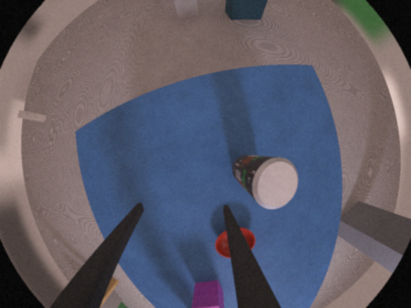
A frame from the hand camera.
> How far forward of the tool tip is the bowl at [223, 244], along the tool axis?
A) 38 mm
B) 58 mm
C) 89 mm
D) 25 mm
C
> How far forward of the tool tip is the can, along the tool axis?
16 mm
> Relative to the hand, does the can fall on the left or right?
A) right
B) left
A
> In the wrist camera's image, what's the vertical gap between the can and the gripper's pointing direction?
up by 18 mm
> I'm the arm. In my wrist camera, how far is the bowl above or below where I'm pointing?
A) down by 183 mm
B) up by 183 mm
A
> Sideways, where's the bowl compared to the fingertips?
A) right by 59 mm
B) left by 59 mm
A
